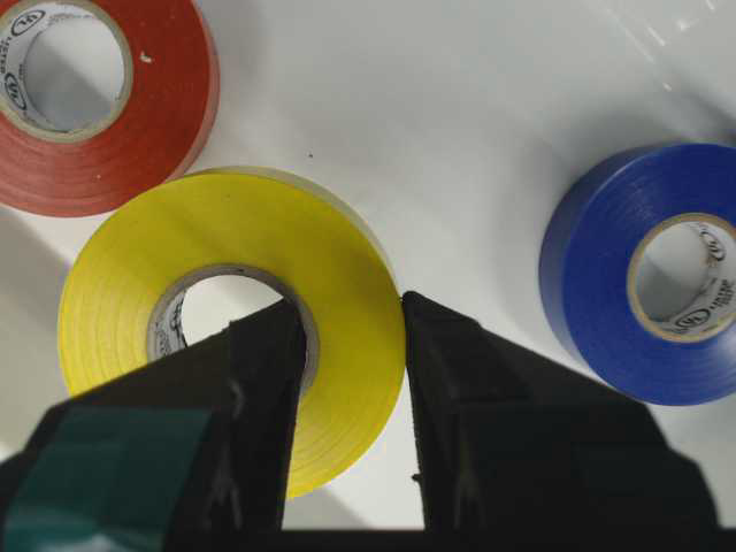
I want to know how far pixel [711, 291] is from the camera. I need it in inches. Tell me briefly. The depth is 8.8 in.
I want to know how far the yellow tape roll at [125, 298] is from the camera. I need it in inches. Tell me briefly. The depth is 5.8 in.
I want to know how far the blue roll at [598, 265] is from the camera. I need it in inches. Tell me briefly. The depth is 8.1 in.
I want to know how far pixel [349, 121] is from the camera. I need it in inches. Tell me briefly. The depth is 8.4 in.
